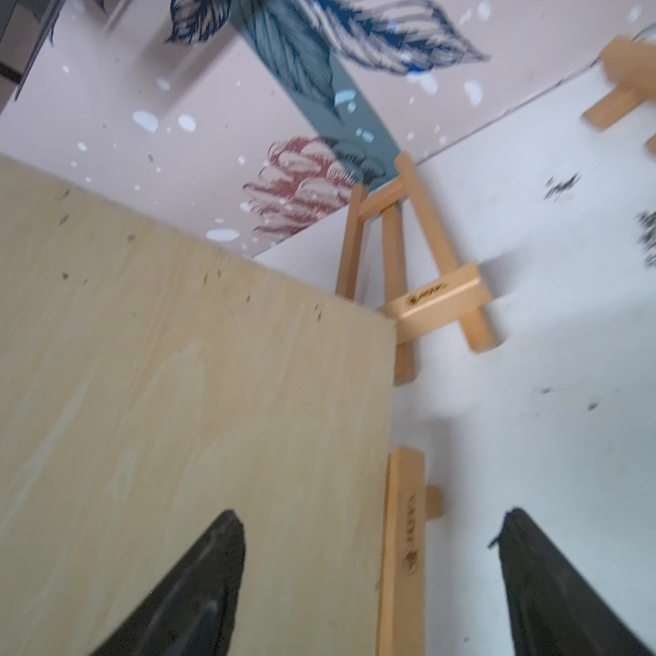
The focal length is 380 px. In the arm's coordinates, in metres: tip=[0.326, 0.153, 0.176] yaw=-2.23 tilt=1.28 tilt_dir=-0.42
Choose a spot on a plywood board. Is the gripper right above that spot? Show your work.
Plywood board: at (87, 383)
Spot straight below the gripper: (575, 609)
Gap right in the picture ≈ -0.142 m
Gap up in the picture ≈ 0.070 m
Picture right, in the arm's axes = (cos(yaw), sin(yaw)) = (cos(-2.23), sin(-2.23)) = (-0.612, -0.790)
Picture up, in the arm's axes = (-sin(yaw), cos(yaw)) = (0.790, -0.612)
Move = gap right × picture right + gap up × picture up = -0.142 × (-0.612, -0.790) + 0.070 × (0.790, -0.612) = (0.142, 0.069) m
Target = tip + move = (0.326, 0.153) + (0.142, 0.069) = (0.468, 0.222) m
Distance to move = √(0.142² + 0.069²) = 0.158 m
Lined up (within 0.02 m)? 0.158 ≥ 0.02, so no
